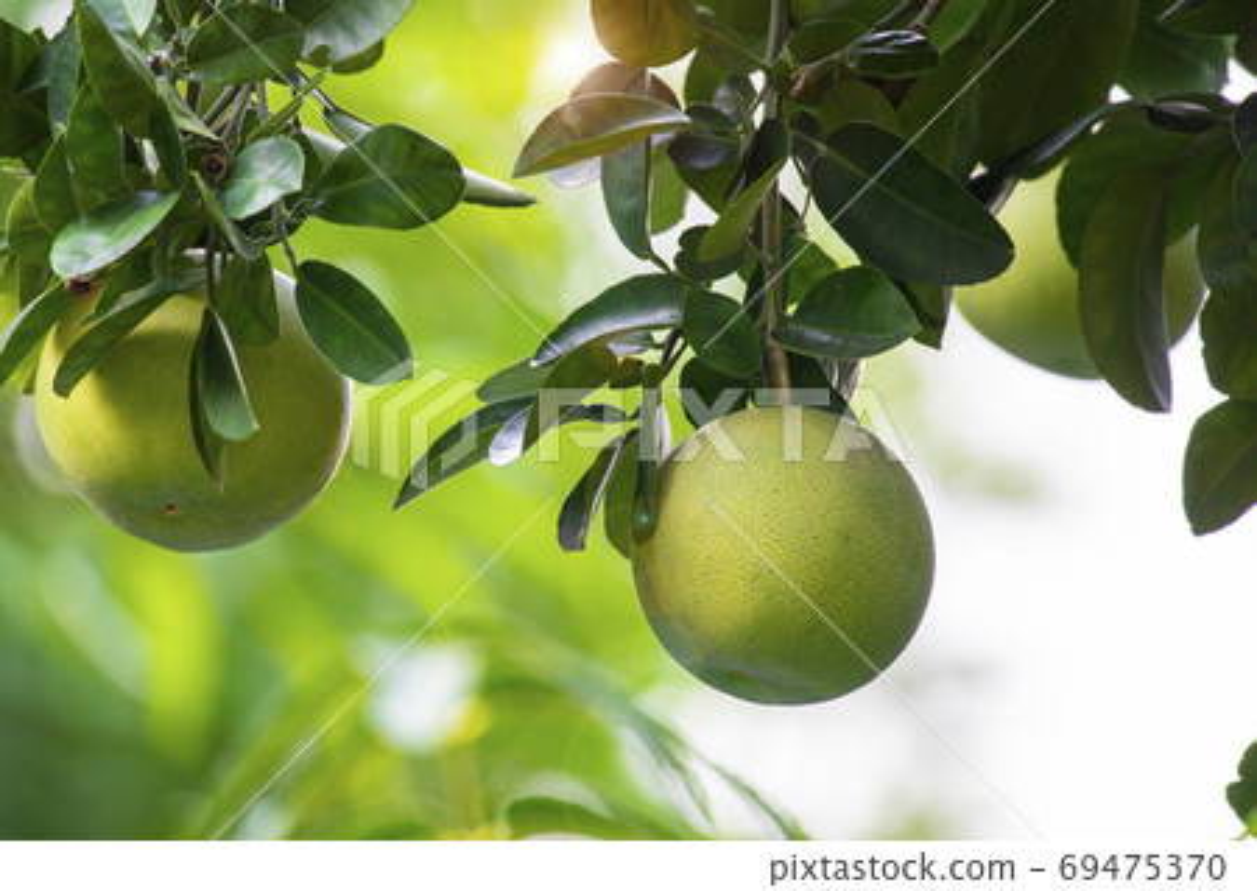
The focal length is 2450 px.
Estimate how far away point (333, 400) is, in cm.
100.5
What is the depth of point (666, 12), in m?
0.94
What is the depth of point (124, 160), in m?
0.89
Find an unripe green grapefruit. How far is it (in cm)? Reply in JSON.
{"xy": [157, 431], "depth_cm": 96.5}
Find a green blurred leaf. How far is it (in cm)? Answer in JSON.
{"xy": [1129, 289], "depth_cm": 104.8}
